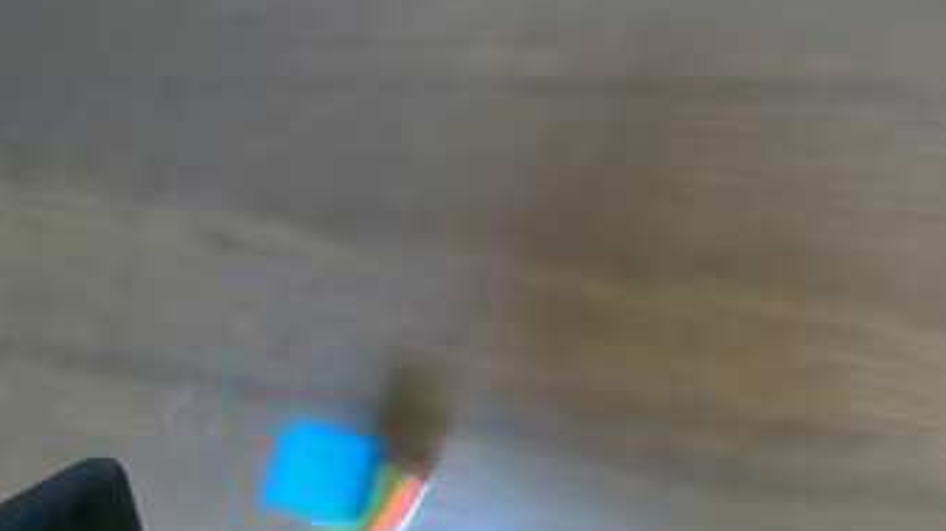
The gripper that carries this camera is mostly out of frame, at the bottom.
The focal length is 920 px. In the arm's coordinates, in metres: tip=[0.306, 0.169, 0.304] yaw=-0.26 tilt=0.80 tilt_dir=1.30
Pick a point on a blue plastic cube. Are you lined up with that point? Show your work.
Blue plastic cube: at (321, 473)
Going straight down, the gripper lands at: (573, 520)
Error right in the picture ≈ -0.084 m
Error up in the picture ≈ 0.012 m
Picture right, in the arm's axes = (cos(yaw), sin(yaw)) = (cos(-0.26), sin(-0.26)) = (0.966, -0.257)
Picture up, in the arm's axes = (-sin(yaw), cos(yaw)) = (0.257, 0.966)
Move = error right × picture right + error up × picture up = -0.084 × (0.966, -0.257) + 0.012 × (0.257, 0.966) = (-0.078, 0.033) m
Target = tip + move = (0.306, 0.169) + (-0.078, 0.033) = (0.228, 0.202) m
Distance to move = √((-0.078)² + 0.033²) = 0.085 m
Lined up (within 0.02 m)? 0.085 ≥ 0.02, so no
